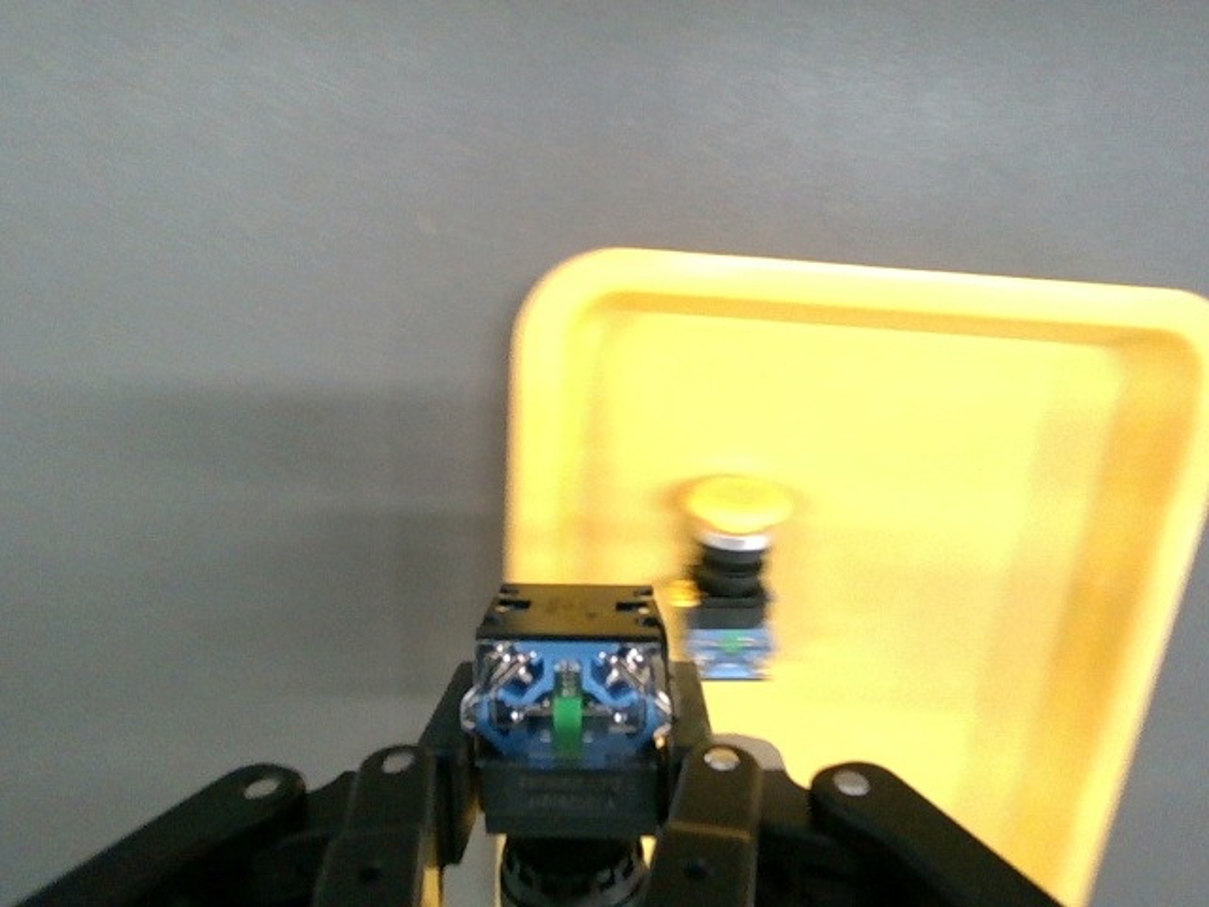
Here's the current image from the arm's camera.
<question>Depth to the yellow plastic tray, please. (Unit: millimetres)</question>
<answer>316</answer>
